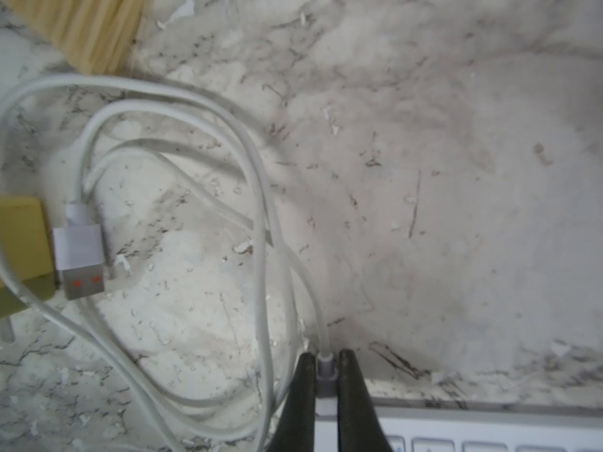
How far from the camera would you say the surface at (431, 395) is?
9.0 centimeters
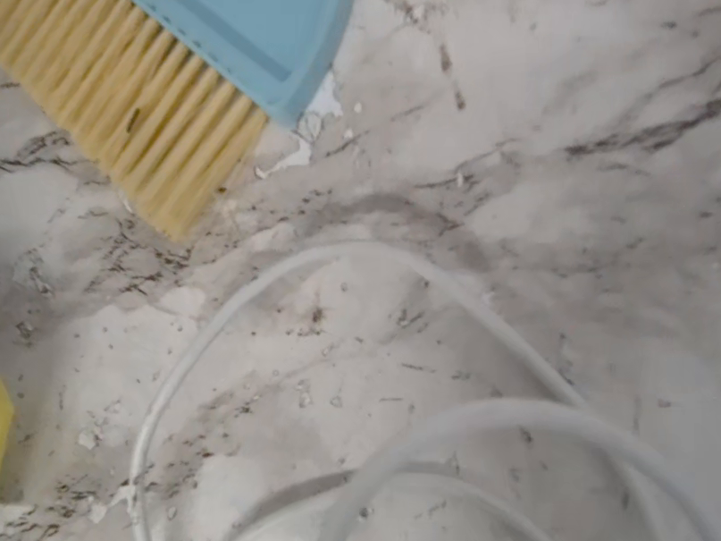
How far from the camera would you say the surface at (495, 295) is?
13.7 centimeters
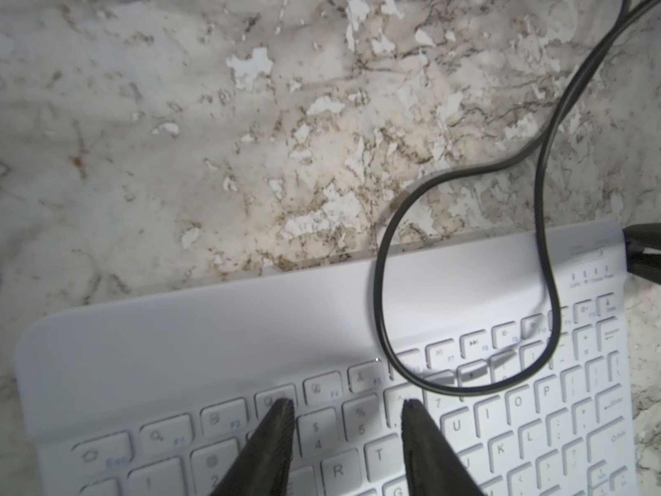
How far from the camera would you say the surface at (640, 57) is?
12.6 centimeters
